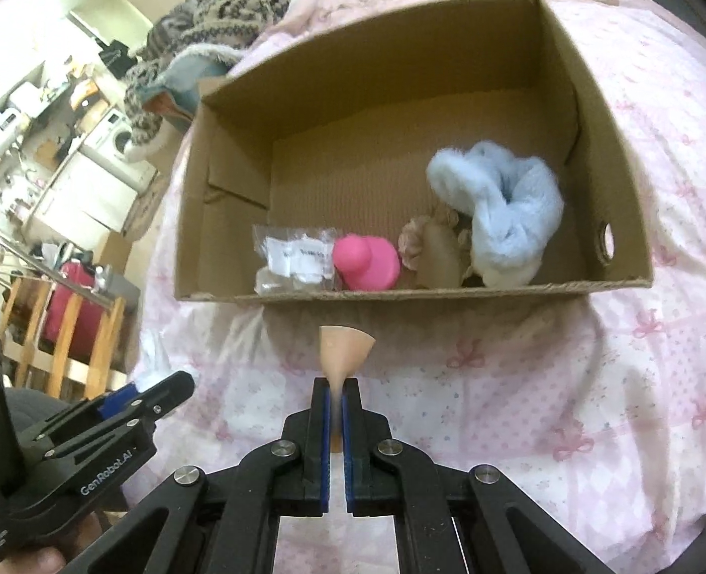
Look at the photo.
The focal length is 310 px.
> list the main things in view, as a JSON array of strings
["open cardboard box", "fluffy light blue item", "shiny pink object", "clear plastic packet", "beige objects", "pink and white patterned bedding", "black grippers", "wooden slats", "front-loading washing machine"]
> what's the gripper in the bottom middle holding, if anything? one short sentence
It's holding a beige object with a narrow stem and a flared top between its jaws.
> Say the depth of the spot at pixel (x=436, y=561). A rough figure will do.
38 mm
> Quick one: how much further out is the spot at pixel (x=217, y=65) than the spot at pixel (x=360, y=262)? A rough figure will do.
308 mm
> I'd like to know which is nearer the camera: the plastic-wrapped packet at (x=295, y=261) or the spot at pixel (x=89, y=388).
the plastic-wrapped packet at (x=295, y=261)
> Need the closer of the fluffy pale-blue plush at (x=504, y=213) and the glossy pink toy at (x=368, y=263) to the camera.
the fluffy pale-blue plush
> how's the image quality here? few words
Bright, slightly soft and grainy
